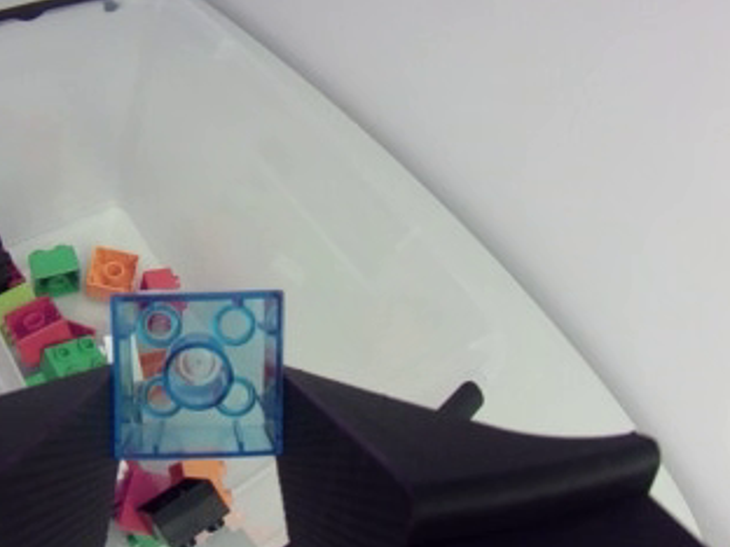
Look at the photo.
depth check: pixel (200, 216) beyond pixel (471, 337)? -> Yes
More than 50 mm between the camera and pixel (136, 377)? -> Yes
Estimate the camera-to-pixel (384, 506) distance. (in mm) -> 58 mm
